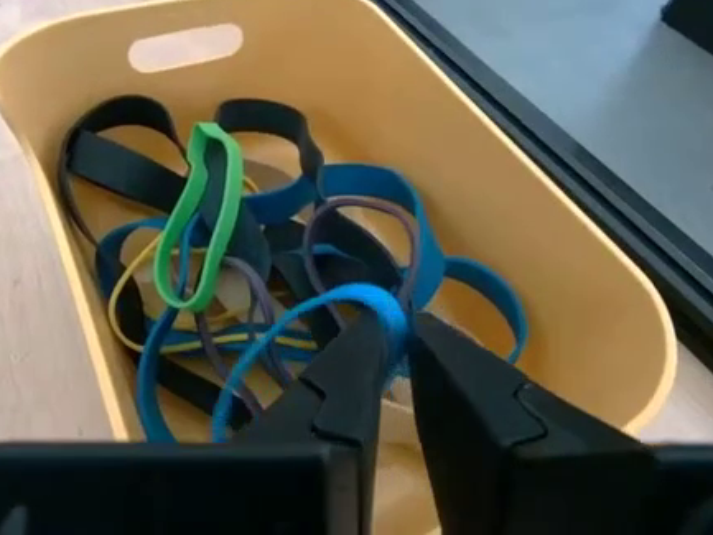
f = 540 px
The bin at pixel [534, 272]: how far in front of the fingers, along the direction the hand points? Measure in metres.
0.065 m.
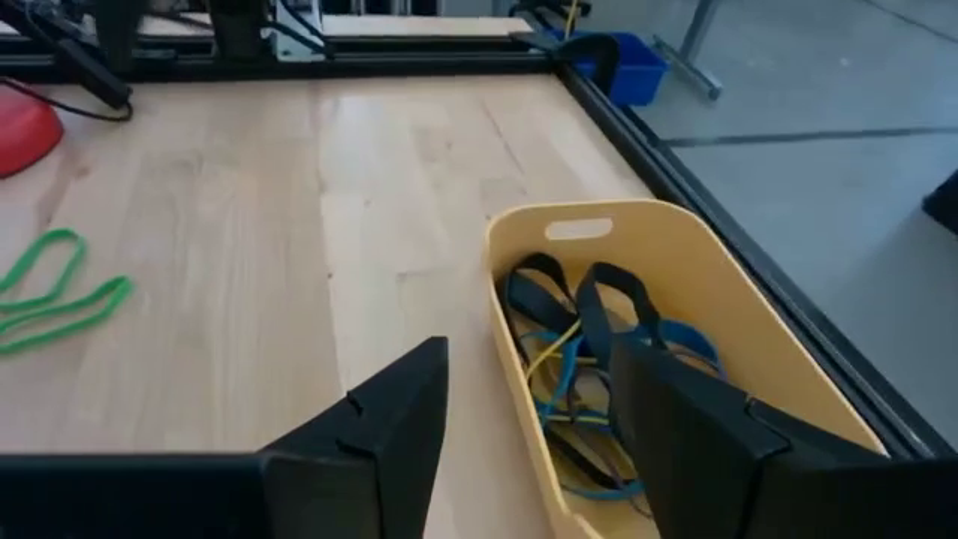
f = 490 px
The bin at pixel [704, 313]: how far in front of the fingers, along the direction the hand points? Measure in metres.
0.177 m.
